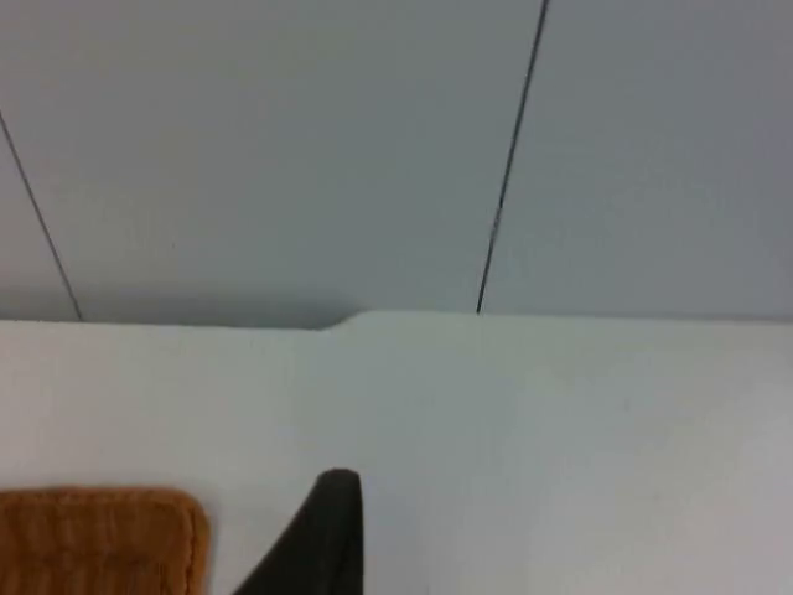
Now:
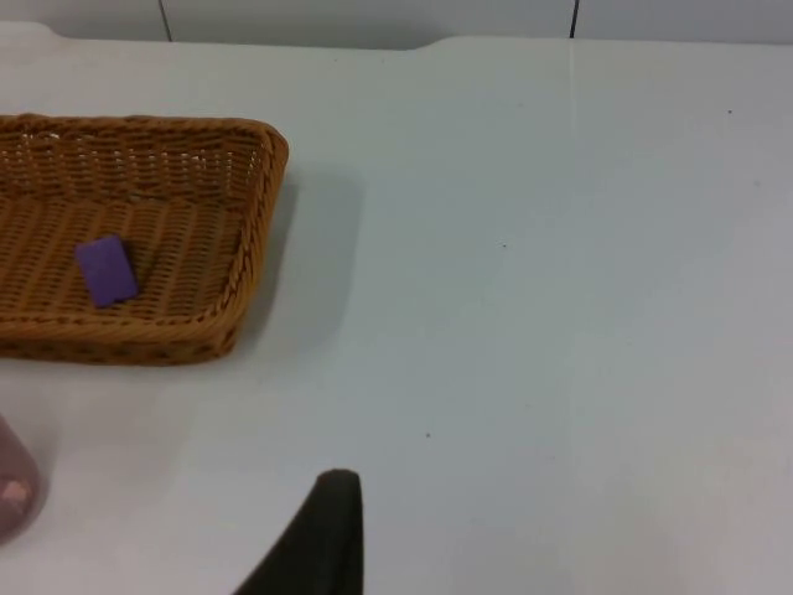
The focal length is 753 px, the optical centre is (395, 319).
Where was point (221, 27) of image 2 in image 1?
[134, 299]
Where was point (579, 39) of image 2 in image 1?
[486, 313]
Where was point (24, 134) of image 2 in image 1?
out of view
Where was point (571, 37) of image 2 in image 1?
[479, 312]
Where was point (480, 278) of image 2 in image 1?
out of view
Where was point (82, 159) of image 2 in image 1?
out of view
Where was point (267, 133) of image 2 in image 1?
[188, 511]
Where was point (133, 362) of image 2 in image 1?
out of view
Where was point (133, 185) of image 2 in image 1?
[47, 548]
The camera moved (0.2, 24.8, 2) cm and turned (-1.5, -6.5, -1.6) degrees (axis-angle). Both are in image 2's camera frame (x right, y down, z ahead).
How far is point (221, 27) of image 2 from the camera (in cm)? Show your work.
Match in image 1: (134, 299)
Lens distortion: small
With the camera's turn undone = (134, 299) rotated by (1.5, 6.5, 1.6) degrees = (227, 274)
Parallax in y = 274 − 27 = 247 px
Pixels from centre = 274 − 319 = -45 px
Depth = (focal length × move down − pixels from centre × move ahead) ÷ parallax = (753 × 24.8 − (-45) × 2) ÷ 247 = (18674.4 − (-90)) ÷ 247 = 18764.4 ÷ 247 = 76.0 cm
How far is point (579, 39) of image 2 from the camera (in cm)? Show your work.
Match in image 1: (486, 313)
Lens distortion: small
With the camera's turn undone = (486, 313) rotated by (1.5, 6.5, 1.6) degrees = (575, 297)
Parallax in y = 297 − 39 = 258 px
Pixels from centre = 297 − 319 = -22 px
Depth = (focal length × move down − pixels from centre × move ahead) ÷ parallax = (753 × 24.8 − (-22) × 2) ÷ 258 = (18674.4 − (-44)) ÷ 258 = 18718.4 ÷ 258 = 72.6 cm
